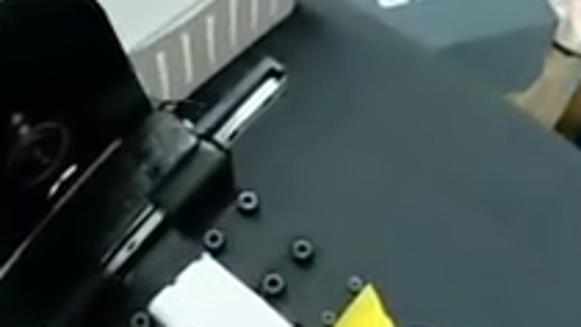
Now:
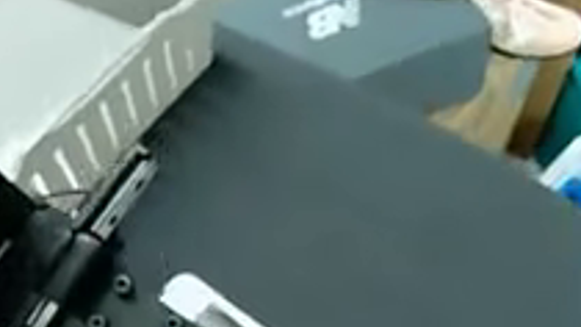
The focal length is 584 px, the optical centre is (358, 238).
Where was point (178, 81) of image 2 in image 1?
[258, 25]
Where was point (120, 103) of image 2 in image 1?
[201, 38]
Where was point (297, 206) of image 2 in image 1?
[372, 164]
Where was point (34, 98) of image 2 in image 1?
hidden
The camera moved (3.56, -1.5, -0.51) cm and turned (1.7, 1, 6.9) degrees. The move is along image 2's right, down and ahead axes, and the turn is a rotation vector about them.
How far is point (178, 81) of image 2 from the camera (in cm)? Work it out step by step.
In image 1: (258, 25)
Lens distortion: too large to triangulate
Depth by eye ~ 39.2 cm
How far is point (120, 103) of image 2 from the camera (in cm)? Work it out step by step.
In image 1: (201, 38)
Lens distortion: too large to triangulate
Depth by eye ~ 34.2 cm
